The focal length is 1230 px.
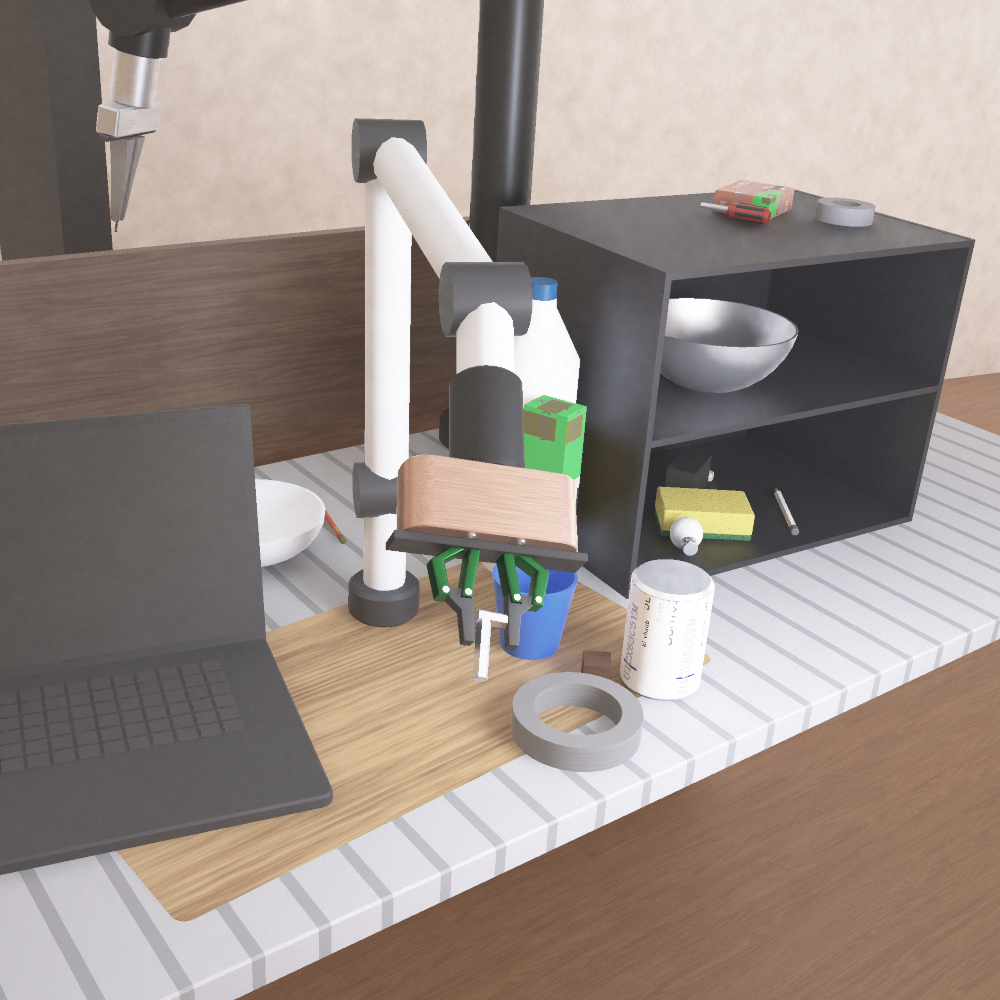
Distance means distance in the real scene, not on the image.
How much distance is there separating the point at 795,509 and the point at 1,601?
2.962 ft

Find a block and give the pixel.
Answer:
(689,470)

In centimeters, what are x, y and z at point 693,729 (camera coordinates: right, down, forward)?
(16.9, 20.1, 107.1)

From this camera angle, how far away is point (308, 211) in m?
3.438

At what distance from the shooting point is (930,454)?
1.698 meters

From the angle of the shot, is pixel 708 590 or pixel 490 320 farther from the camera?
pixel 708 590

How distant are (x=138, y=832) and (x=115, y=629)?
0.797 feet

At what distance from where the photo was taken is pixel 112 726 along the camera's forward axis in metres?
1.004

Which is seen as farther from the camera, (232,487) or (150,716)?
(232,487)

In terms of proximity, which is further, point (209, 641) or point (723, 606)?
point (723, 606)

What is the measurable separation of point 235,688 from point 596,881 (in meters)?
1.273

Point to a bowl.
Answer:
[723, 330]

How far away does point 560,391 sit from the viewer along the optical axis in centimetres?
121.7

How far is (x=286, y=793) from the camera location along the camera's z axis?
941 mm

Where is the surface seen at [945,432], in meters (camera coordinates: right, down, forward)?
(0.647, -0.098, 1.781)

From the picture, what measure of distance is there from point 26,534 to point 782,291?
1.000m

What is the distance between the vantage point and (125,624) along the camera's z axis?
1.086 meters

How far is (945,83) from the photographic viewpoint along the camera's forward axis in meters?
4.250

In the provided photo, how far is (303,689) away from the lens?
3.574ft
